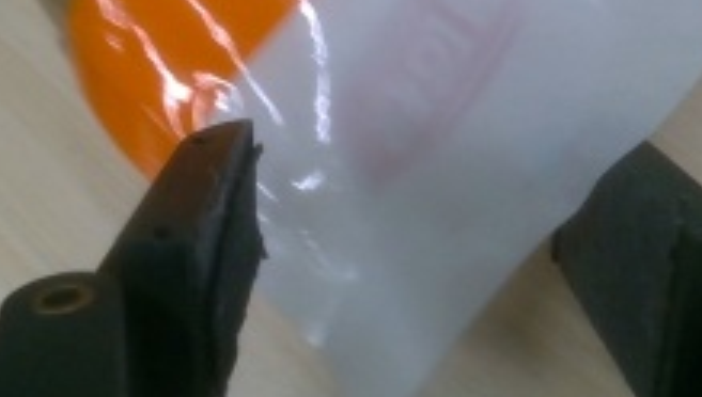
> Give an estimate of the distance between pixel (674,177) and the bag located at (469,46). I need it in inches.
1.7
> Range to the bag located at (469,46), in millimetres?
112
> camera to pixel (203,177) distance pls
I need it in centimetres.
8.3
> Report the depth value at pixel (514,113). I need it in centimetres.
10.9
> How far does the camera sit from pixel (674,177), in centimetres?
8.1
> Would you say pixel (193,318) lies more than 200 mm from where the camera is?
No
